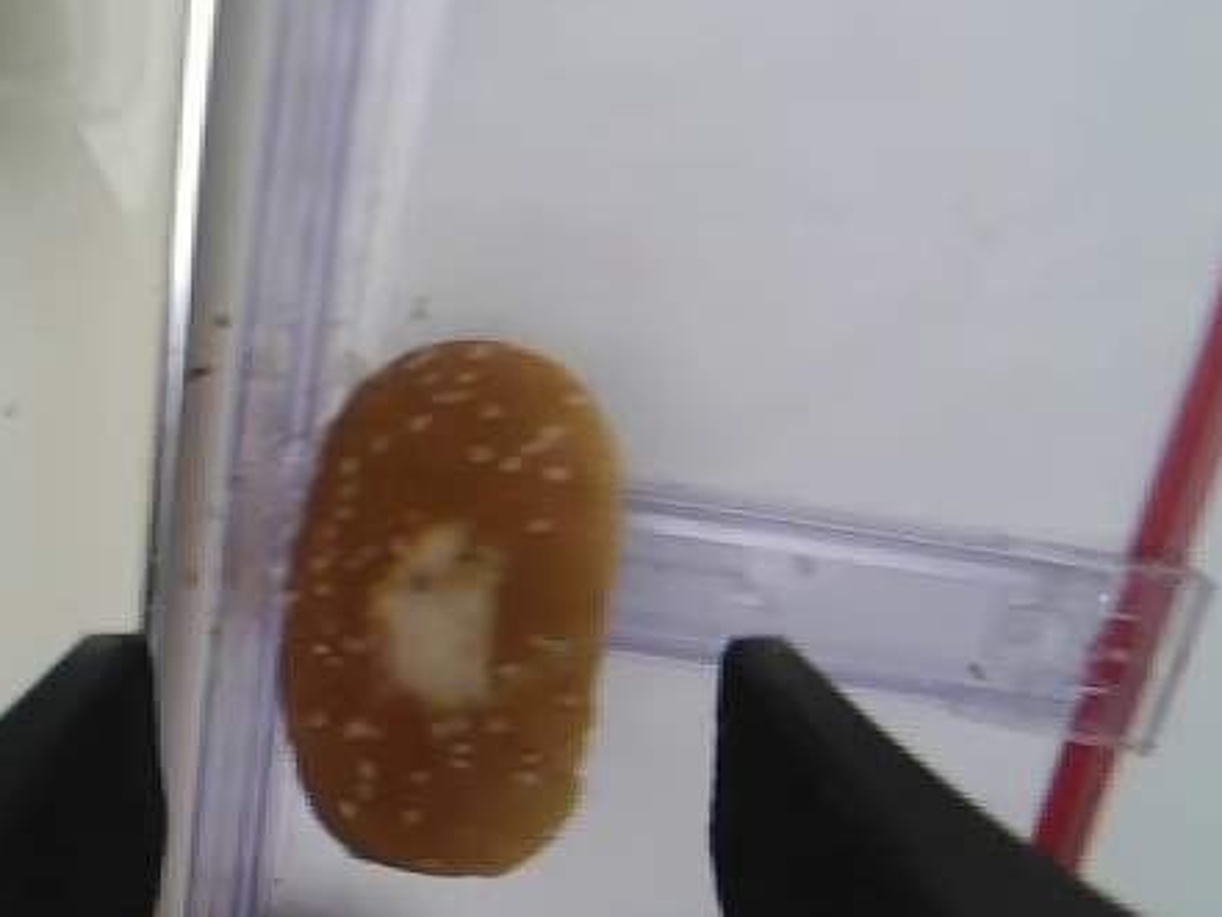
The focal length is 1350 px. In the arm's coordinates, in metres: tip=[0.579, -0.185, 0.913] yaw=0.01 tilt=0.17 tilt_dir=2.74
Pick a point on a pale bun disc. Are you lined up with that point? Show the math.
Pale bun disc: at (453, 566)
Going straight down, the gripper lands at: (519, 429)
Gap right in the image ≈ -0.008 m
Gap up in the image ≈ -0.018 m
Image right, in the arm's axes = (cos(yaw), sin(yaw)) = (cos(0.01), sin(0.01)) = (1.000, 0.010)
Image up, in the arm's axes = (-sin(yaw), cos(yaw)) = (-0.010, 1.000)
Move = gap right × image right + gap up × image up = -0.008 × (1.000, 0.010) + (-0.018) × (-0.010, 1.000) = (-0.008, -0.018) m
New position = tip + move = (0.579, -0.185) + (-0.008, -0.018) = (0.571, -0.203) m
Distance to move = √((-0.008)² + (-0.018)²) = 0.01970 m
Lined up (within 0.02 m)? 0.01970 < 0.02, so yes
